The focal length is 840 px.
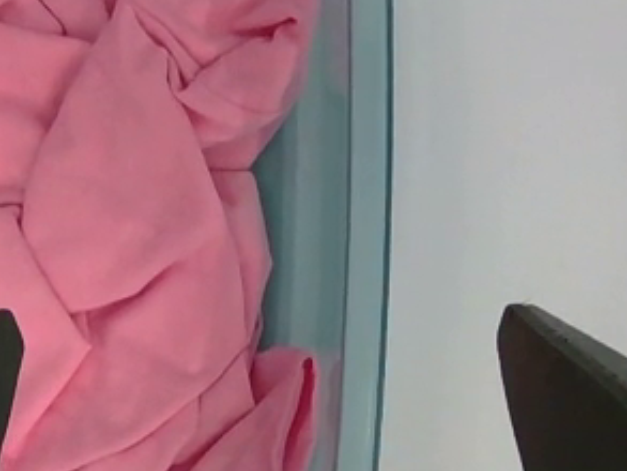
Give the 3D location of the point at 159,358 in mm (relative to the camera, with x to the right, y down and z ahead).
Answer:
(-59, 47, 318)

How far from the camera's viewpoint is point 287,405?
1.017ft

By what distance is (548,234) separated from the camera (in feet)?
1.117

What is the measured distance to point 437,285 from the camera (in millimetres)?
343

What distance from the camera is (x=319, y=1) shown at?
1.004 ft

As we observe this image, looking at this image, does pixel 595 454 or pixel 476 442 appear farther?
pixel 476 442

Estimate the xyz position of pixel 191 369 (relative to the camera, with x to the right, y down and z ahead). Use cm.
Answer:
(-4.7, 5.1, 31.8)

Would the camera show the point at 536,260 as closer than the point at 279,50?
No

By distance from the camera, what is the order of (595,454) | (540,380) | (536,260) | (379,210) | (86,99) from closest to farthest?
(595,454) < (540,380) < (379,210) < (86,99) < (536,260)

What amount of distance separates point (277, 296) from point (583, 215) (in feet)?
0.414

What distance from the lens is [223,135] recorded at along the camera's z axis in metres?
0.307

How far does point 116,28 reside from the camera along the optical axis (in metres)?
0.299

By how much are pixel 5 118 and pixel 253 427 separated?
0.150 m

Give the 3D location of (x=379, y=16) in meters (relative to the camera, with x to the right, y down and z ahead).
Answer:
(0.020, -0.068, 0.260)

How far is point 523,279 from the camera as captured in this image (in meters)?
0.341

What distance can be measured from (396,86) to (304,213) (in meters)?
0.064

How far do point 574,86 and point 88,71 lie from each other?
0.190 metres

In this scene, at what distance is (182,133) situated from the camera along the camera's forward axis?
303mm

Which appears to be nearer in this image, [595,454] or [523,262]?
[595,454]

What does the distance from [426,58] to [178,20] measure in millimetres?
101

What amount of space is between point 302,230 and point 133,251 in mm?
67

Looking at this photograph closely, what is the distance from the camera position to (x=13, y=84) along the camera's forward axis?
0.309 metres

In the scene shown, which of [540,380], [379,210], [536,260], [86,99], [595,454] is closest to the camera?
[595,454]
